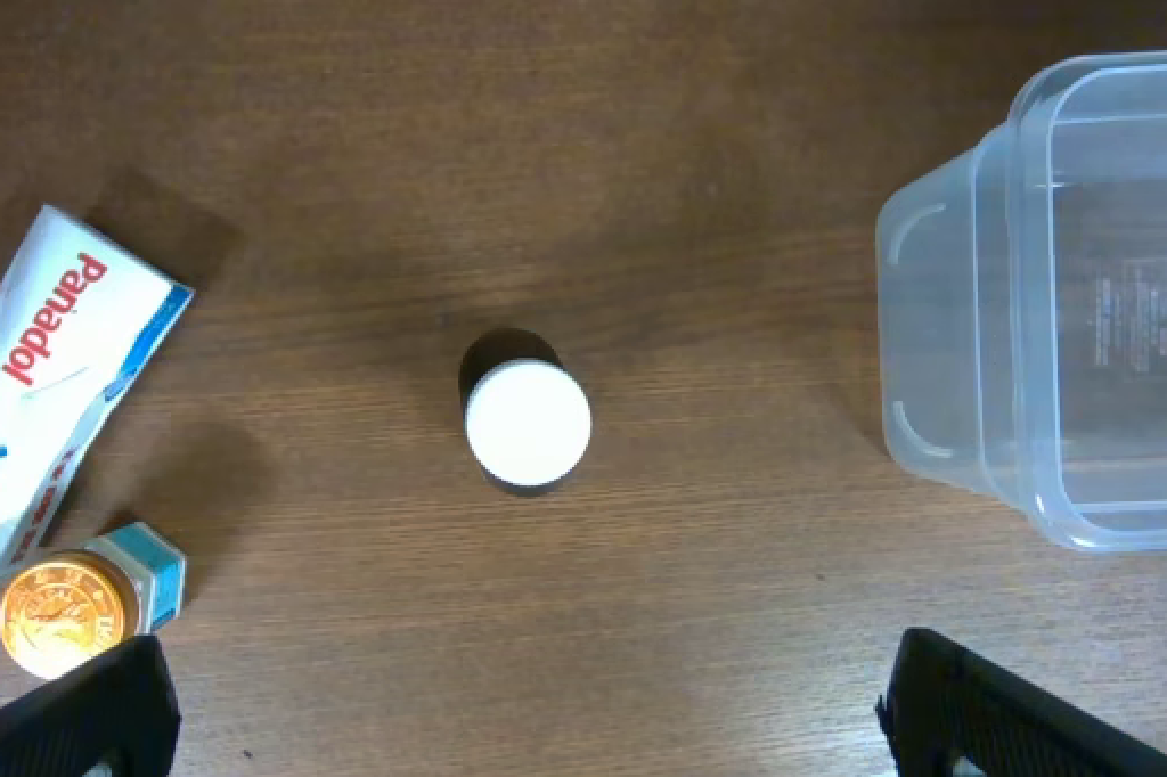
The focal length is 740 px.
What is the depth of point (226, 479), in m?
0.28
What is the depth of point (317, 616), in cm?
28.4
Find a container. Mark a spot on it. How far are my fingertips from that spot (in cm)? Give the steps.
Where the fingertips would meet: at (531, 674), depth ≈ 9.5 cm
Container: at (1111, 206), depth ≈ 29.8 cm
Ahead = object depth - fingertip depth = 29.8 - 9.5 = 20.3 cm
Right of the fingertips ≈ 23.4 cm
Down from the fingertips ≈ -11.8 cm
Total distance = √(ahead² + right² + down²) = √(20.3² + 23.4² + (-11.8)²) = 33.1 cm
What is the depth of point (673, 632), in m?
0.29
